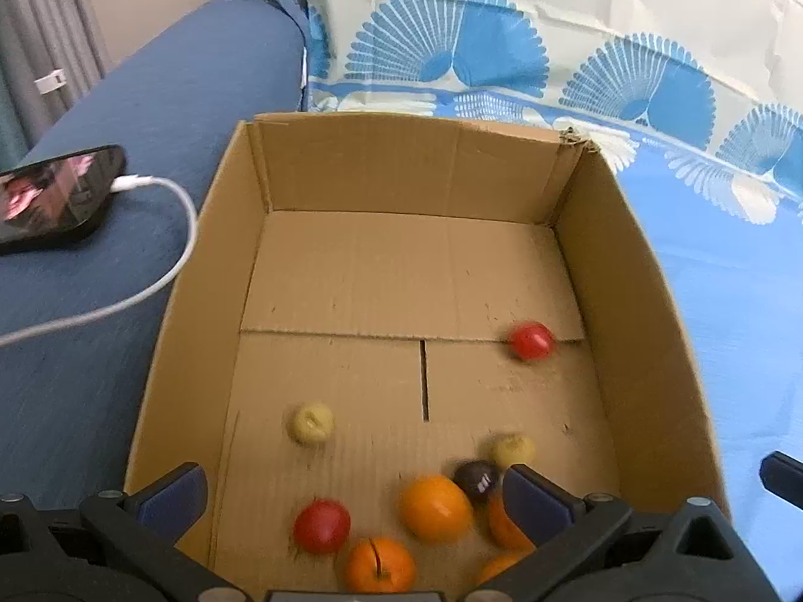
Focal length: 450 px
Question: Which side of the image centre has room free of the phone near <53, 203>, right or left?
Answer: right

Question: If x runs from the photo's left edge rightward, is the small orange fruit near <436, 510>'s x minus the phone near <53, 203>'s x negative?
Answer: no

